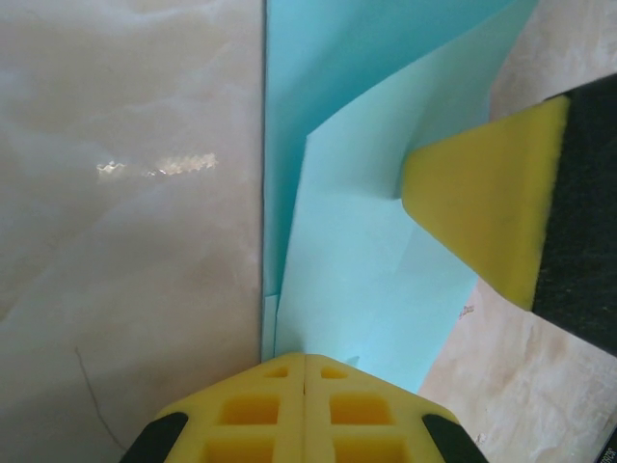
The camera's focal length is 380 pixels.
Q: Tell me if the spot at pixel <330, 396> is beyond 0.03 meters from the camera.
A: yes
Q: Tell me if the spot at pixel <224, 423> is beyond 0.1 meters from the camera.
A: no
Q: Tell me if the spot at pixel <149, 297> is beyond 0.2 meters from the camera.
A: no
